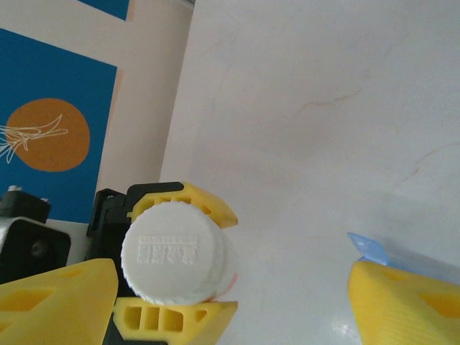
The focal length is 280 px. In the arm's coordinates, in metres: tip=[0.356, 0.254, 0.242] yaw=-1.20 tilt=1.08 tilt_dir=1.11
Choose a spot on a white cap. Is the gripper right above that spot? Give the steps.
White cap: at (173, 251)
Going straight down, the gripper lands at: (447, 254)
Offset right in the image ≈ -0.028 m
Offset up in the image ≈ 0.007 m
Image right, in the arm's axes = (cos(yaw), sin(yaw)) = (cos(-1.20), sin(-1.20)) = (0.362, -0.932)
Image up, in the arm's axes = (-sin(yaw), cos(yaw)) = (0.932, 0.362)
Move = offset right × image right + offset up × image up = -0.028 × (0.362, -0.932) + 0.007 × (0.932, 0.362) = (-0.004, 0.029) m
Goal = tip + move = (0.356, 0.254) + (-0.004, 0.029) = (0.352, 0.283) m
Distance to move = √((-0.004)² + 0.029²) = 0.029 m
Lined up (within 0.02 m)? 0.029 ≥ 0.02, so no
